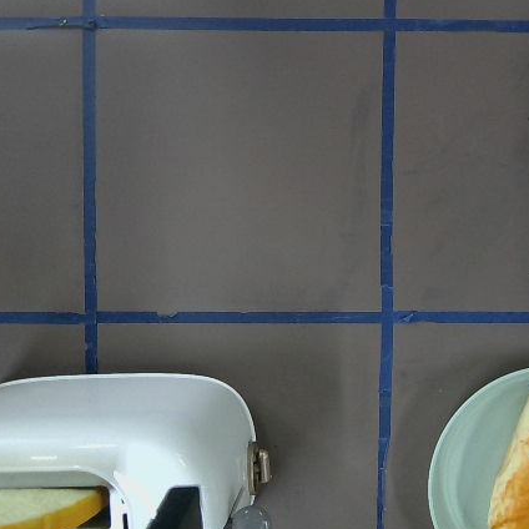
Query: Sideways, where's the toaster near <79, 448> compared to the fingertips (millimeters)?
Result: 153 mm left
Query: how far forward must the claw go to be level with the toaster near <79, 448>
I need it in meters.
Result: 0.159 m
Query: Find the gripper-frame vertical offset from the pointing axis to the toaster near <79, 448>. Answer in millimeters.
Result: 47 mm down
